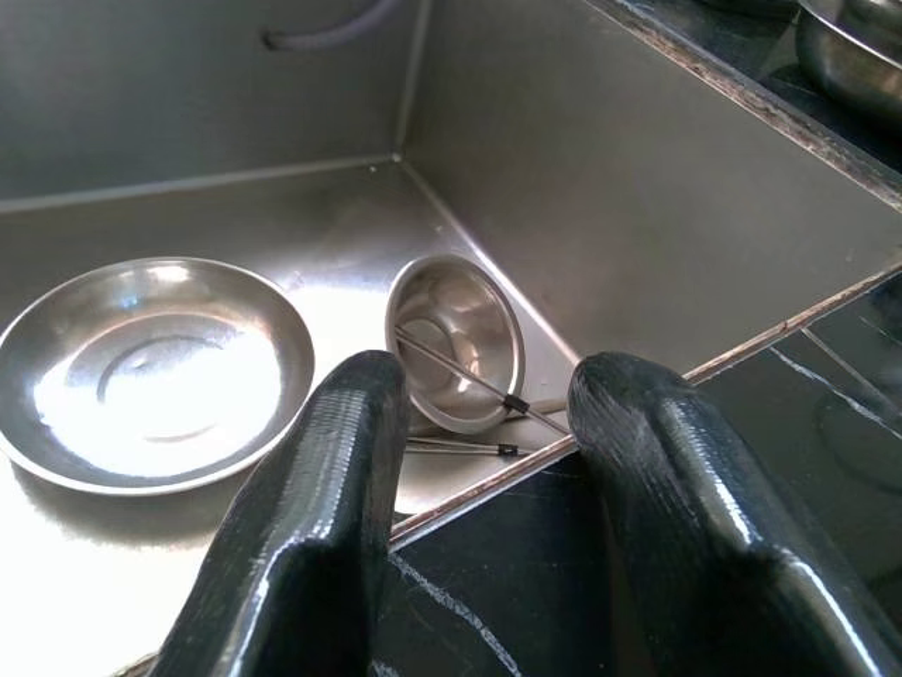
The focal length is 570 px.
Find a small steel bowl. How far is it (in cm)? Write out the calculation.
Position in the image: (446, 302)
Endpoints: (419, 259), (493, 425)
Apparent span = √((493 - 419)² + (425 - 259)²) = 182 px
Actual span ≈ 12.8 cm
Distance = focal length · actual span / apparent span = 570 · 12.8 / 182 = 40.1 cm
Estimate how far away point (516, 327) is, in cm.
41.8
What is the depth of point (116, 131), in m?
0.423
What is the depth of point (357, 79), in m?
0.510
